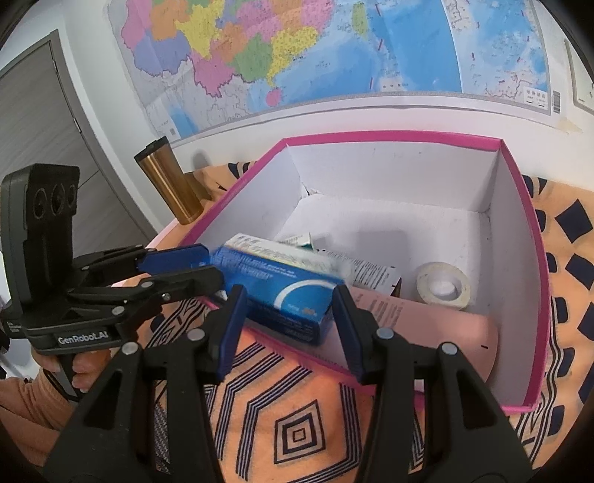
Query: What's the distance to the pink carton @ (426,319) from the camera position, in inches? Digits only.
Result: 5.4
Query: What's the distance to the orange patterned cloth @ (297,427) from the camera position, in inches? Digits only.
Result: 5.5
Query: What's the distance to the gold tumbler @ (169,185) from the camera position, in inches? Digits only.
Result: 16.6
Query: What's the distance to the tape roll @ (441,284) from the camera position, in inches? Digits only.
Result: 7.0
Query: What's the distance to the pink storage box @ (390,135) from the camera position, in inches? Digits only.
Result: 8.7
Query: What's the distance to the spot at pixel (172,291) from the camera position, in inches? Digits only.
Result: 4.6
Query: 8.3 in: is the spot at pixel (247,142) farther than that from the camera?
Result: Yes.
